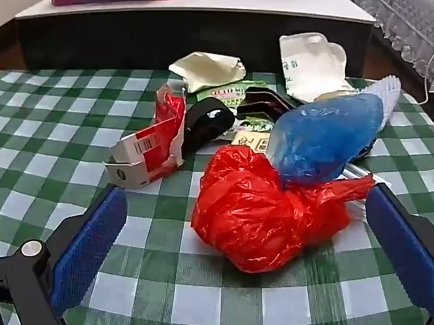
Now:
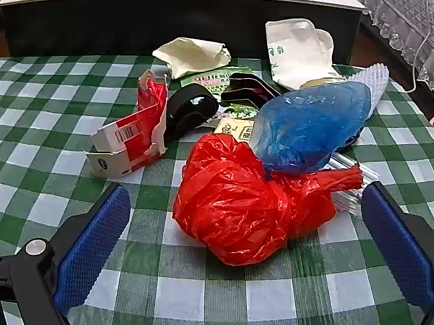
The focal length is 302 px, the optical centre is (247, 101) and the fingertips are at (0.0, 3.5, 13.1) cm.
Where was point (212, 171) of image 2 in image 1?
[230, 181]
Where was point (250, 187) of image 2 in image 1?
[267, 196]
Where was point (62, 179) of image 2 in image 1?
[80, 189]
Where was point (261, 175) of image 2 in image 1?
[277, 185]
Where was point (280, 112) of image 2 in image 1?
[295, 124]
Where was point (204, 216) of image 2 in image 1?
[222, 224]
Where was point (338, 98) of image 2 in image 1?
[351, 110]
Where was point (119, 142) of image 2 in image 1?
[138, 153]
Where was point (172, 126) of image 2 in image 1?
[190, 138]
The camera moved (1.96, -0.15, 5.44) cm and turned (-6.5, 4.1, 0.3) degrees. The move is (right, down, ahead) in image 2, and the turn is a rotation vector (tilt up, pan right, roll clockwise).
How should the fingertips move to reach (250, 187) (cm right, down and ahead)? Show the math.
Match in image 1: (267, 196)
Lens distortion: too large to triangulate
Estimated depth ≈ 17.7 cm
Right of the camera ≈ 0.2 cm
Down from the camera ≈ 5.2 cm
From the fingertips = (right, down, depth) − fingertips = (0.2, 5.2, 17.7) − (0.0, 3.5, 13.1) = (0.2, 1.7, 4.6) cm
Between the fingers? no
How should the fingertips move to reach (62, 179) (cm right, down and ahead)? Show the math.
Match in image 1: (80, 189)
Lens distortion: too large to triangulate
Estimated depth ≈ 22.8 cm
Right of the camera ≈ -16.7 cm
Down from the camera ≈ 7.1 cm
From the fingertips = (right, down, depth) − fingertips = (-16.7, 7.1, 22.8) − (0.0, 3.5, 13.1) = (-16.7, 3.6, 9.7) cm
Between the fingers? no
